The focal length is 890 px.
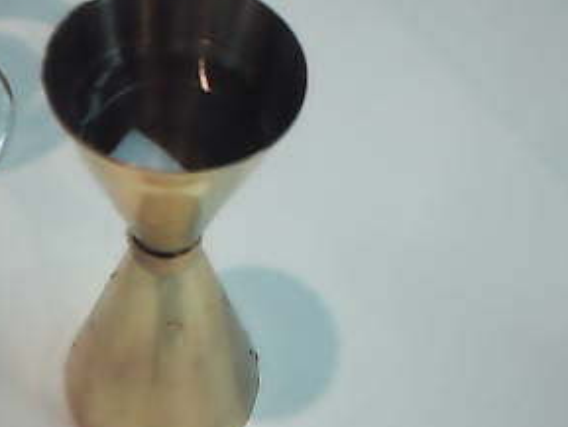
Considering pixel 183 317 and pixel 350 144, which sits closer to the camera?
pixel 183 317

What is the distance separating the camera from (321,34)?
0.319m

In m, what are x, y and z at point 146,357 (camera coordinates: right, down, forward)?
(-0.031, 0.032, 0.203)

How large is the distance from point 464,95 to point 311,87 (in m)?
0.051

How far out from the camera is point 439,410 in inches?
9.70

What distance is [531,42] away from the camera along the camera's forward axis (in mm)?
327

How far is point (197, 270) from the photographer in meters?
0.189

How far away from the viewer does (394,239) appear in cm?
27.4

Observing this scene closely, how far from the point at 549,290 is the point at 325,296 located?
2.55 inches

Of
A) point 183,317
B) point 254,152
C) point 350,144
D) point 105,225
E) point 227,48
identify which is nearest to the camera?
point 254,152

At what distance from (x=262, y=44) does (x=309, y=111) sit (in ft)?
0.479

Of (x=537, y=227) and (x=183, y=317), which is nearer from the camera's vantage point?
(x=183, y=317)

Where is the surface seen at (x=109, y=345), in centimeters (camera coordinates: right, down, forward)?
(-4.0, 3.1, 20.6)

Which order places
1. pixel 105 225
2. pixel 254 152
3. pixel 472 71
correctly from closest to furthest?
pixel 254 152 < pixel 105 225 < pixel 472 71

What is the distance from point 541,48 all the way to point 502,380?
0.427 ft

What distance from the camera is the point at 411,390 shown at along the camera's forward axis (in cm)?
24.8

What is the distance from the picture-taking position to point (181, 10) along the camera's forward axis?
154mm

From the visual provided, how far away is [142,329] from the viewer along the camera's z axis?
0.646 feet

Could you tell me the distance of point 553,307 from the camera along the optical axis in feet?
0.879

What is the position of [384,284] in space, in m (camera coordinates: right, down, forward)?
(0.029, 0.020, 0.266)

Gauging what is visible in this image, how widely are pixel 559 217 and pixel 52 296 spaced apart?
0.507 feet

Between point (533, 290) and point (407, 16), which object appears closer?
point (533, 290)

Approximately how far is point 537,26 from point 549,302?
0.372ft
